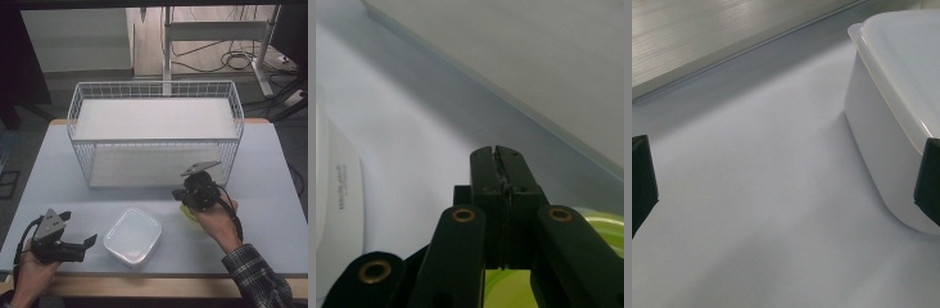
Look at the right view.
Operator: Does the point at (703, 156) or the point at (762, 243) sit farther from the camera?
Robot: The point at (703, 156).
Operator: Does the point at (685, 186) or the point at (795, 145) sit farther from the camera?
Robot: The point at (795, 145).
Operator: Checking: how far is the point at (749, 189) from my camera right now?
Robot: 166 millimeters.
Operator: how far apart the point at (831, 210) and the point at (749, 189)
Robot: 49 millimeters.
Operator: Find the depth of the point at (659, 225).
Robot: 148 millimeters.
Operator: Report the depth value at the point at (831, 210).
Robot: 161 millimeters.
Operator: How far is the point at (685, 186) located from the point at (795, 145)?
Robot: 76 millimeters.
